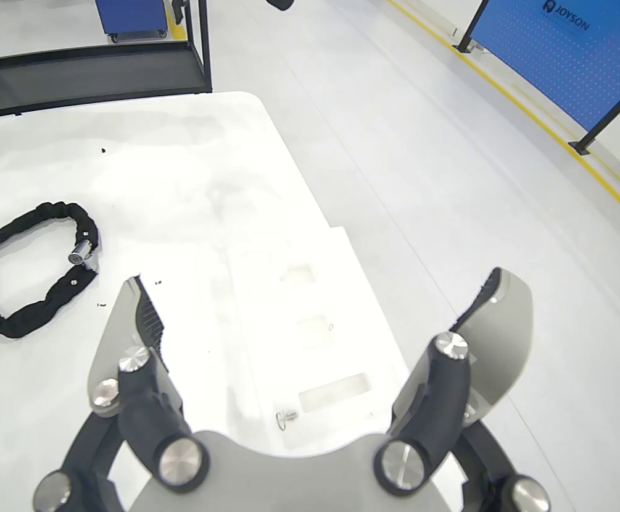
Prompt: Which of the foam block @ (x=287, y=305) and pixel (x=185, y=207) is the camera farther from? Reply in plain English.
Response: In terms of distance to the camera, between the foam block @ (x=287, y=305) and pixel (x=185, y=207) the larger belongs to pixel (x=185, y=207).

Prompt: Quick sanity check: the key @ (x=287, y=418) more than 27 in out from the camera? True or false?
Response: False.

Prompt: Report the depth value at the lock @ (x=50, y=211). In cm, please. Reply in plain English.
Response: The estimated depth of the lock @ (x=50, y=211) from the camera is 43.4 cm.

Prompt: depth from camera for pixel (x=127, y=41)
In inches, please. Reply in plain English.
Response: The range from the camera to pixel (x=127, y=41) is 74.5 in.

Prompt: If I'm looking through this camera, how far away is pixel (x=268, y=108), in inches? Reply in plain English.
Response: The camera sees pixel (x=268, y=108) at a depth of 66.7 in.

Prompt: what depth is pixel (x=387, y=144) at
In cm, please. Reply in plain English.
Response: Along the camera's viewing axis, pixel (x=387, y=144) is 174.0 cm out.

